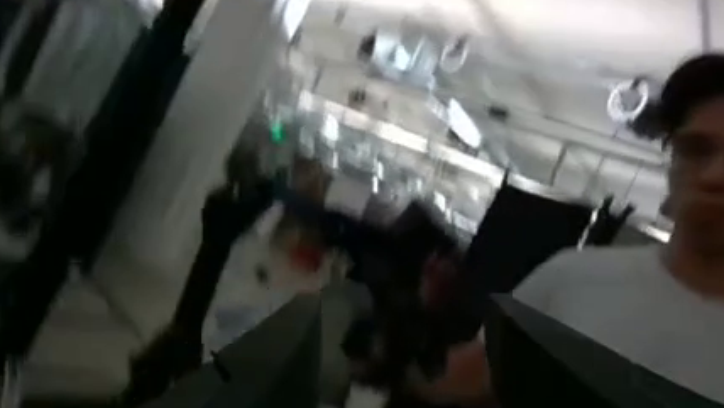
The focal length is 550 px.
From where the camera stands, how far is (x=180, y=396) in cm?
6.4

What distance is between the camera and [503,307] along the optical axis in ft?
0.32

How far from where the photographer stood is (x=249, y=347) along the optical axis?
0.08 m

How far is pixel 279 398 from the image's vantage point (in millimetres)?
69

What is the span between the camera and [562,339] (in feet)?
0.27
